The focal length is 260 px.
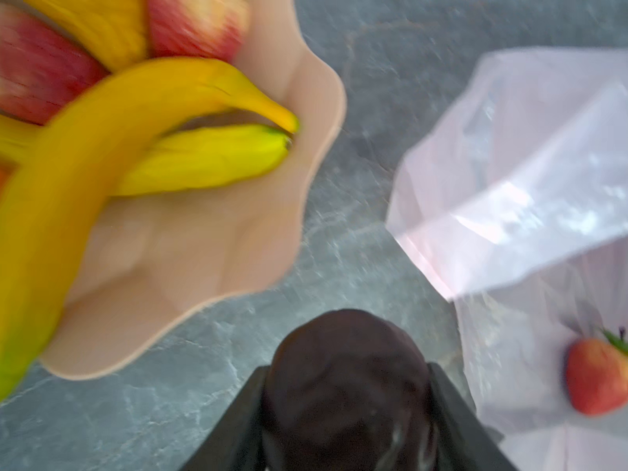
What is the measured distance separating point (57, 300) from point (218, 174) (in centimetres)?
9.4

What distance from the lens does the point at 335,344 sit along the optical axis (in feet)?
0.27

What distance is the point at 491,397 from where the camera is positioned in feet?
0.79

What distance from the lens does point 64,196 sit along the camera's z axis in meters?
0.13

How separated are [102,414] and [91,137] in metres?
0.17

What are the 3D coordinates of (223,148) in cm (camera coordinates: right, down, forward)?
(-5.3, -4.8, 16.4)

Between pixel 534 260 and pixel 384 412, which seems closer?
pixel 384 412

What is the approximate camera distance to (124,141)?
0.489 ft

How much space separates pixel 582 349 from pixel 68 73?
1.484ft

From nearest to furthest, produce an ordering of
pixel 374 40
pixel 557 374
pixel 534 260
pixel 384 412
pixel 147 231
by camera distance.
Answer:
pixel 384 412 → pixel 534 260 → pixel 147 231 → pixel 374 40 → pixel 557 374

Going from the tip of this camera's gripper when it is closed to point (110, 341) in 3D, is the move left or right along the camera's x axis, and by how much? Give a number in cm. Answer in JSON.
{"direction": "left", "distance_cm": 10.9}

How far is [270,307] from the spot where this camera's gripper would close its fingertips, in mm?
128

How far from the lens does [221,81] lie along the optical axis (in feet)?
0.52

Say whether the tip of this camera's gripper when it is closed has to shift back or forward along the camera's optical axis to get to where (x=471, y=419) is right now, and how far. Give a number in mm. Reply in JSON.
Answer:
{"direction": "back", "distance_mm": 29}

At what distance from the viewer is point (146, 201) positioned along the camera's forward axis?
191 mm

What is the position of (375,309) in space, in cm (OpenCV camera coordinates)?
(5.4, 6.0, 22.7)

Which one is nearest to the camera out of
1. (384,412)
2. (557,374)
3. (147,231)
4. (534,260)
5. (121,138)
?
(384,412)

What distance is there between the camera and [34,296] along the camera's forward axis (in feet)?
0.41

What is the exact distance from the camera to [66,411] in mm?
197

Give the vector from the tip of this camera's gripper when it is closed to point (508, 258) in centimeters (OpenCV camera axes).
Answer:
(8.0, -4.0, 1.9)

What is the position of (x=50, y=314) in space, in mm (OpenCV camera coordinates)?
(-115, 33, 131)

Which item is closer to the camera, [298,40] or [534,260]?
[534,260]

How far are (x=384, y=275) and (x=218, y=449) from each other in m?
0.18

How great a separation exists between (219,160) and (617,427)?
0.48m

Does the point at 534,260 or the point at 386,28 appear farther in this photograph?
the point at 386,28

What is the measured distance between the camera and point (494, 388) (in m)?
0.24

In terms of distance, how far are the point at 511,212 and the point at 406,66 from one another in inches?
7.36
